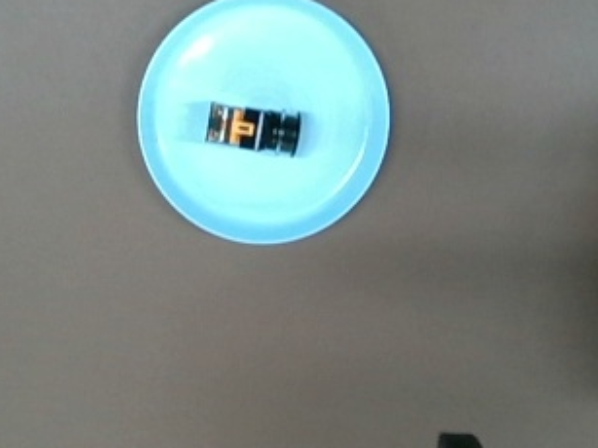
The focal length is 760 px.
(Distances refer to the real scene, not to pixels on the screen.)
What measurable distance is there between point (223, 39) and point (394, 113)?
14.1 cm

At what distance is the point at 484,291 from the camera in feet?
2.001

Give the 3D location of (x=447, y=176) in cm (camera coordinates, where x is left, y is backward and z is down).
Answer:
(-11.4, -59.0, -3.8)

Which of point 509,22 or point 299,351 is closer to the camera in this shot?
point 509,22

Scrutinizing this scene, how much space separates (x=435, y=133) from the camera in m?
0.582

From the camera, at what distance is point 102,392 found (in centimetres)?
61.0

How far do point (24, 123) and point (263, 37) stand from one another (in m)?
0.194

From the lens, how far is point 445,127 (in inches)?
22.89

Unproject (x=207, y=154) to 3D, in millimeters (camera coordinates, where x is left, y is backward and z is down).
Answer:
(70, -572, -53)

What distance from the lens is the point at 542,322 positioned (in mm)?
617

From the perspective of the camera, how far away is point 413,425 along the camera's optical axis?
2.067ft

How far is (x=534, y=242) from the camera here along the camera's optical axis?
0.604 metres

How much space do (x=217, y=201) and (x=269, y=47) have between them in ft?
0.403

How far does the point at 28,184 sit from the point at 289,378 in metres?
0.258

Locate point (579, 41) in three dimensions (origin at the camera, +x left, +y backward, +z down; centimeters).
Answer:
(-21.1, -57.3, -13.8)

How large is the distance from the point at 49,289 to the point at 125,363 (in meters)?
0.085

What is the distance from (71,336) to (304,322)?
187 mm

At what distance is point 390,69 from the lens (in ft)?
1.871

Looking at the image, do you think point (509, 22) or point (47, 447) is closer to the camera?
point (509, 22)

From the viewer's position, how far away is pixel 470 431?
0.634 metres
